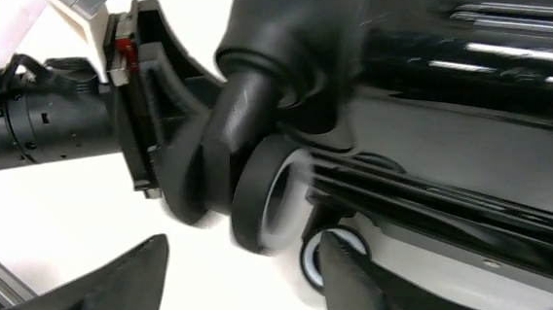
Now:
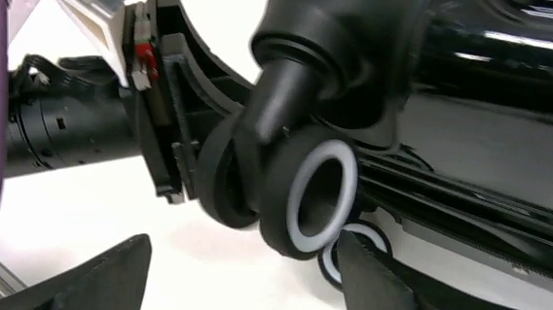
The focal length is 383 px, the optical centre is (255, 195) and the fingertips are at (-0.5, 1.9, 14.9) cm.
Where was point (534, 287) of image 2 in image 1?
[508, 279]
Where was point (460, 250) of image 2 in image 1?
[437, 249]
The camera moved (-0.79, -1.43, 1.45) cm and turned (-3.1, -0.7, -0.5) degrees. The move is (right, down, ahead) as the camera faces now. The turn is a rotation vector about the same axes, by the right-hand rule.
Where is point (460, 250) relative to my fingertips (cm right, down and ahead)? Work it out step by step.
In image 1: (437, 249)
Lens distortion: small
With the camera's turn undone = (437, 249) rotated by (3.1, 0.7, 0.5) degrees = (441, 230)
Shift in y = 230 - 250 = -20 px
Pixels from centre = 230 - 195 = 35 px
Depth = (focal length × move down - pixels from centre × move ahead) / shift = (383 × (-1.43) - 35 × 1.45) / (-20) = (-547.69 - 50.75) / (-20) = -598.44 / (-20) = 29.9 cm
Right of the camera ≈ 16.3 cm
Down from the camera ≈ 4.3 cm
Offset = (right, down, depth) - fingertips = (16.3, 4.3, 29.9) - (-0.5, 1.9, 14.9) = (16.8, 2.4, 15.0) cm
If I closed now, would that point be between the fingertips? no
